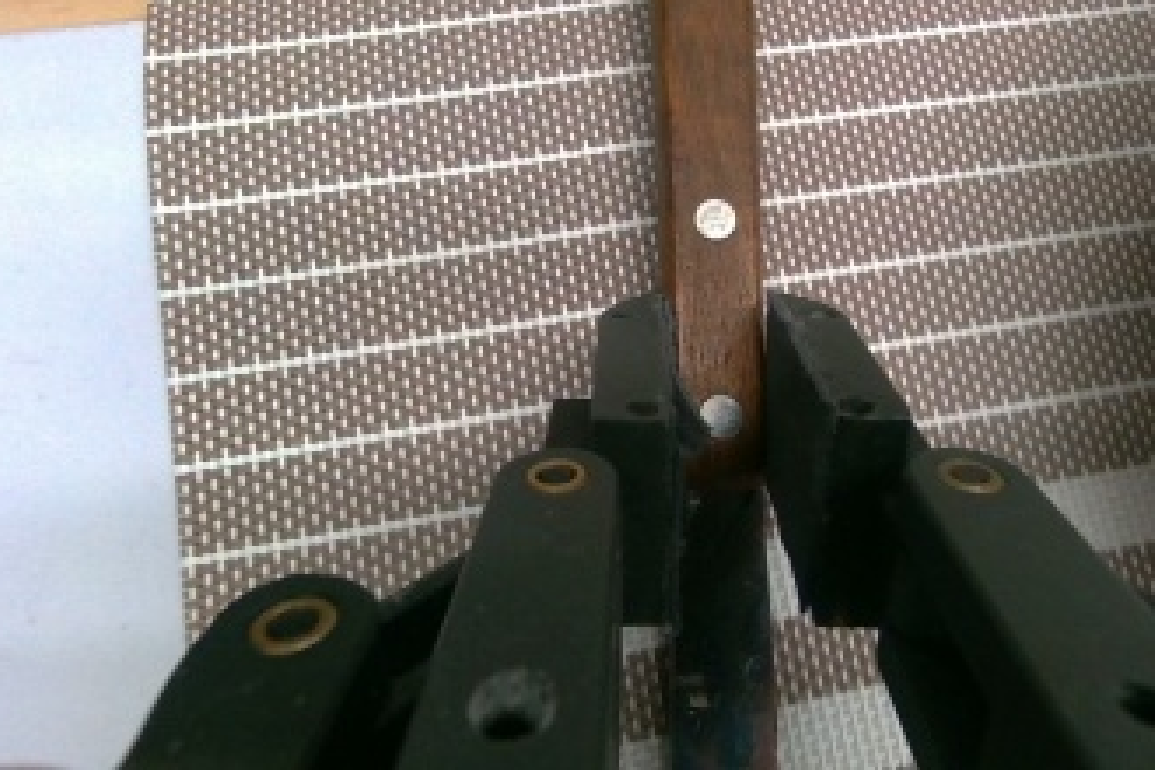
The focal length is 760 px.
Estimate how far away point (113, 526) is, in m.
0.108
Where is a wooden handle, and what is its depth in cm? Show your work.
Location: (715, 320)
Endpoints: (658, 210), (756, 207)
Span in pixels = √((756 - 658)² + (210 - 207)²) = 98 px
Physical span ≈ 1.3 cm
Depth = focal length × physical span / span in pixels = 760 × 1.3 / 98 = 10.1 cm
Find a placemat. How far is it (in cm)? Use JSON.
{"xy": [400, 71], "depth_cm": 12.6}
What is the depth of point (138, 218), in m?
0.118
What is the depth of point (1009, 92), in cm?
13.0
